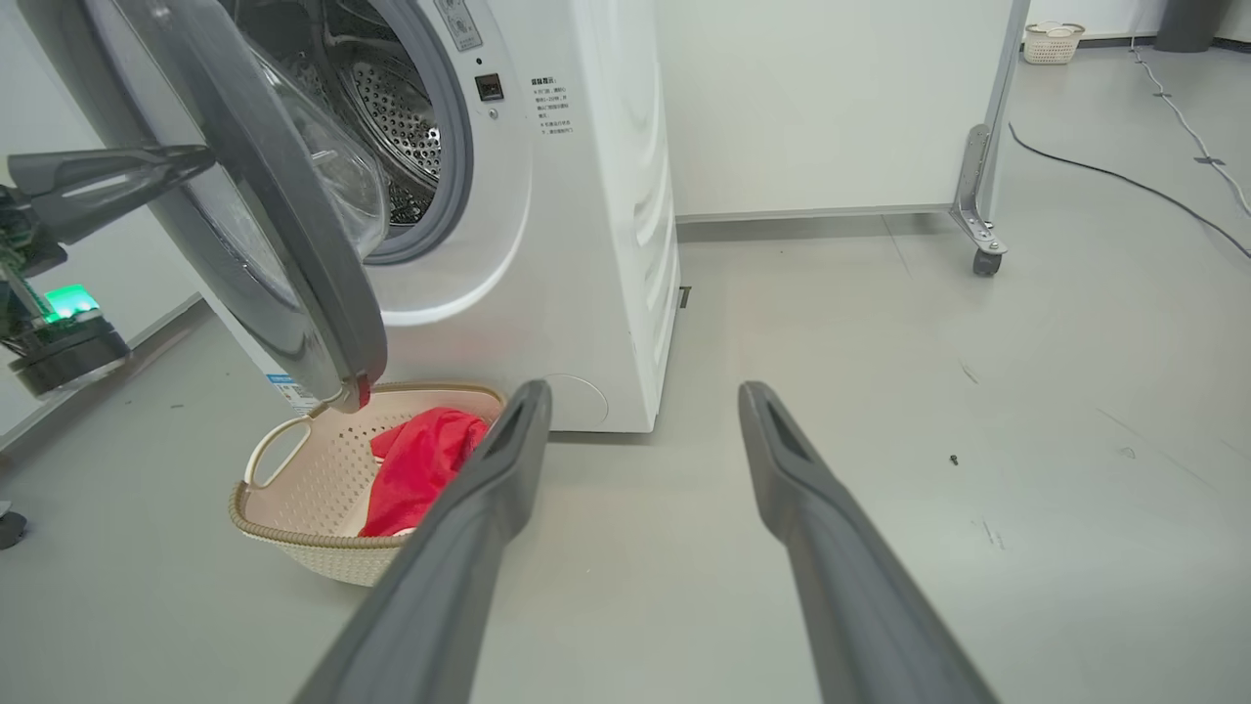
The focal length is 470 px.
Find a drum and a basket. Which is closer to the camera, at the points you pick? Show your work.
Drum: at (390, 108), depth ≈ 72.6 cm
Basket: at (323, 468), depth ≈ 61.0 cm
Comparison: 61.0 < 72.6
Closer: basket
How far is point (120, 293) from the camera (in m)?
1.011
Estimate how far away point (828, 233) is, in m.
1.078
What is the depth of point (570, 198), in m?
0.444
